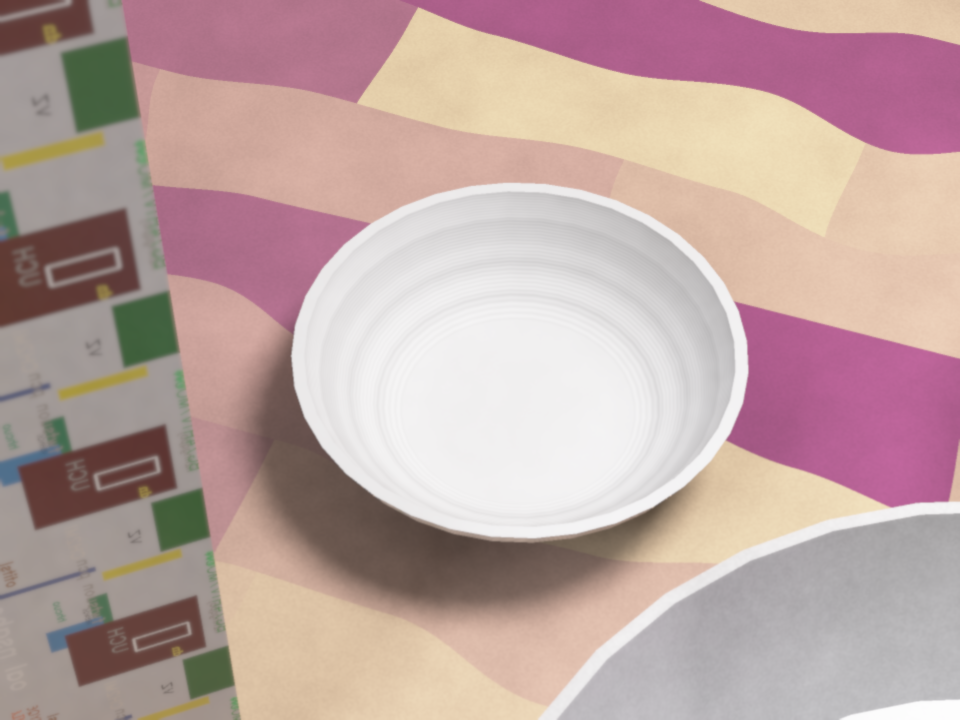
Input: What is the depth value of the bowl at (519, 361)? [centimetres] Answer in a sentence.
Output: The camera depth at the bowl at (519, 361) is 54.7 centimeters.
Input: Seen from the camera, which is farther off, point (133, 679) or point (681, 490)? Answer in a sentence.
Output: Out of point (133, 679) and point (681, 490), the one further from the camera is point (681, 490).
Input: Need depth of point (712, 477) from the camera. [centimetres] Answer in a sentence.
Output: Seen from the camera, point (712, 477) lies at a depth of 52.9 centimeters.
